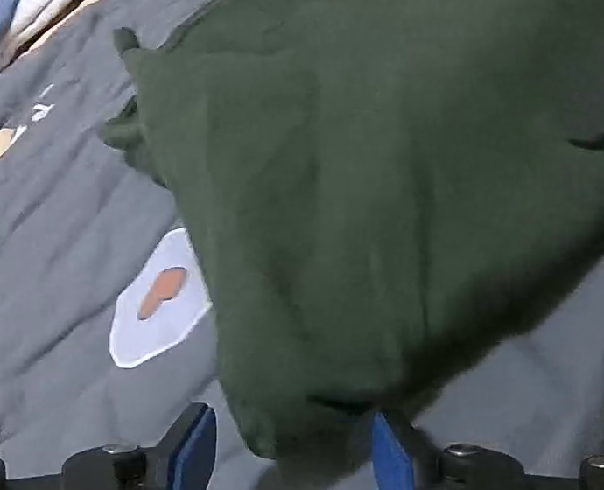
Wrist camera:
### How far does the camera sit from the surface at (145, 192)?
~337 millimetres

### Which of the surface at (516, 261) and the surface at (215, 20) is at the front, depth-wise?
the surface at (516, 261)

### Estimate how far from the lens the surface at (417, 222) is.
~181 millimetres

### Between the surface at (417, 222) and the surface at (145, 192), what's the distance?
~194 millimetres

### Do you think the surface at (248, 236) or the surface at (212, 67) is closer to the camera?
the surface at (248, 236)

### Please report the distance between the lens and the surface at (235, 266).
~194 millimetres

